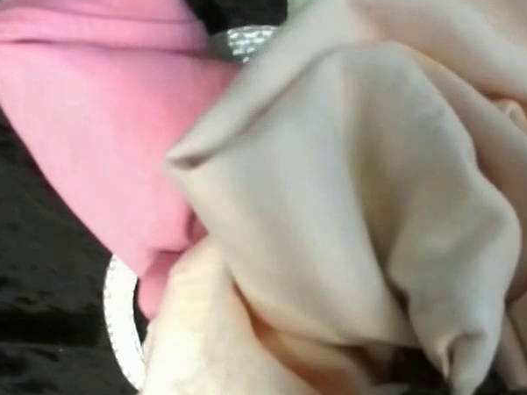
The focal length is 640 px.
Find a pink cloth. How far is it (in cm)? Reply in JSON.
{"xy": [107, 77], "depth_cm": 18.4}
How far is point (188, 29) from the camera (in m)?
0.202
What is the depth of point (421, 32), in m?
0.150
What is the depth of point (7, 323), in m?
0.333
